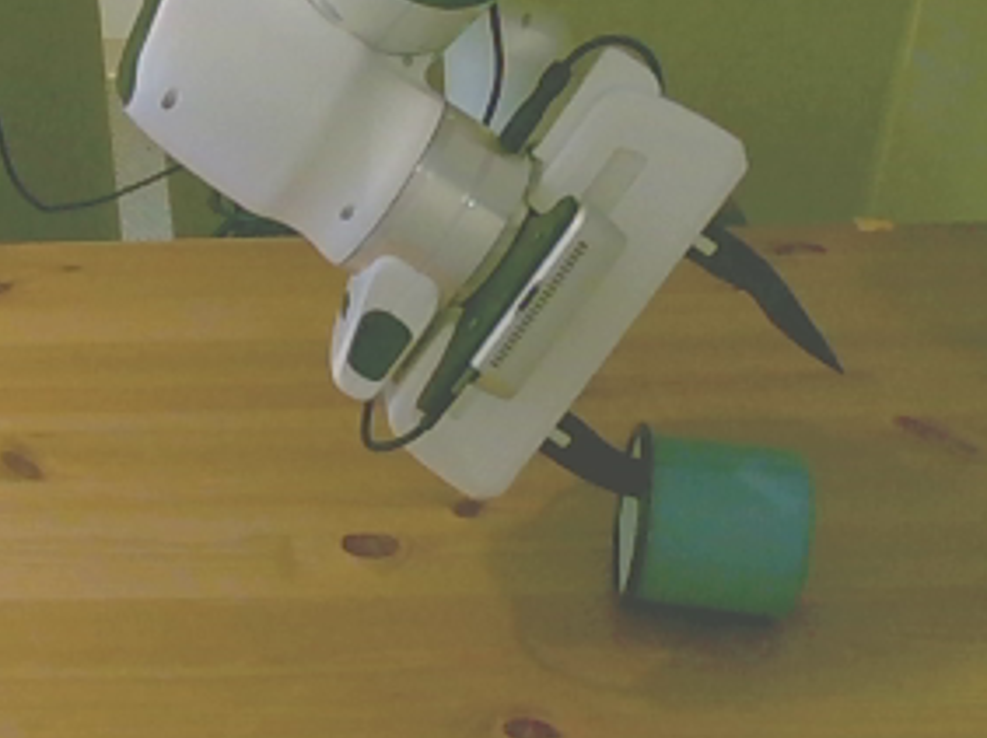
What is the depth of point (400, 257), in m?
0.577
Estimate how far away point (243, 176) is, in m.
0.572
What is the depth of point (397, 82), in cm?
58.5
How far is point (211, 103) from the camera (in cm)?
55.5
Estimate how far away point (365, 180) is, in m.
0.566
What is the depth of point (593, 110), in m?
0.582
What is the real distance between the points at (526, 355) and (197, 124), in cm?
18.0
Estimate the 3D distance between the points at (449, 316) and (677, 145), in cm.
12.1
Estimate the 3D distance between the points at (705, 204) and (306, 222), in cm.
17.3
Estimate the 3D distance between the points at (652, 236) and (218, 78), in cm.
20.1
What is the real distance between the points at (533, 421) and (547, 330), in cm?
4.3
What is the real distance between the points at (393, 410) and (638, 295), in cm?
12.0
